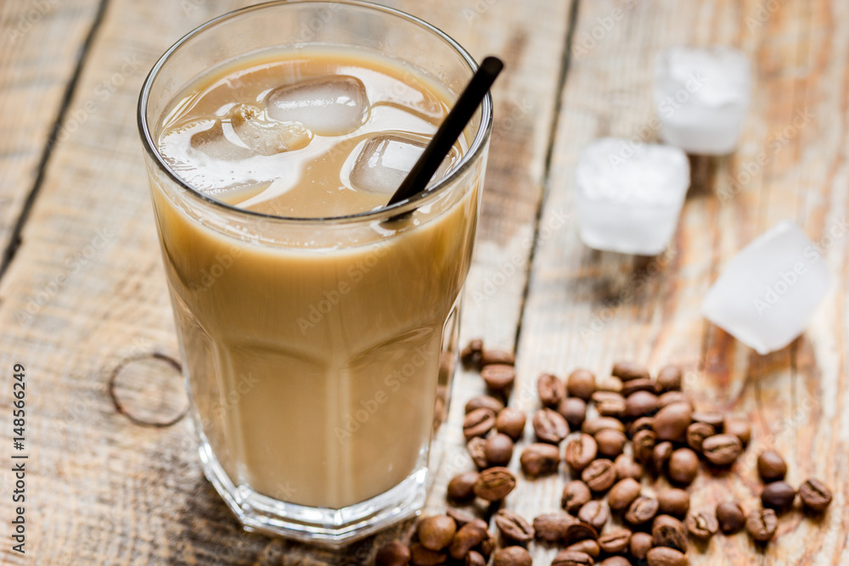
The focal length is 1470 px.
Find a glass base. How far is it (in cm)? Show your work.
Pixel: (315, 518)
Edges: (225, 501), (415, 514)
Apparent span = √((415 − 225)² + (514 − 501)²) = 190 px
True span ≈ 4.9 cm
Distance = focal length × true span / apparent span = 1470 × 4.9 / 190 = 37.9 cm
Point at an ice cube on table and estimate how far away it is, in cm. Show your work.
Pixel: (769, 288)
Edges: (732, 334), (810, 241)
Apparent span = √((810 − 732)² + (334 − 241)²) = 121 px
True span ≈ 3.5 cm
Distance = focal length × true span / apparent span = 1470 × 3.5 / 121 = 42.5 cm
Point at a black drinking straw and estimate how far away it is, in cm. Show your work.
Pixel: (449, 130)
Edges: (388, 204), (498, 58)
Apparent span = √((498 − 388)² + (204 − 58)²) = 183 px
True span ≈ 3.7 cm
Distance = focal length × true span / apparent span = 1470 × 3.7 / 183 = 29.7 cm
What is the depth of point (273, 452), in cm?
36.1
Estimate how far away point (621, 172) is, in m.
0.444
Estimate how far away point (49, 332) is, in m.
0.407
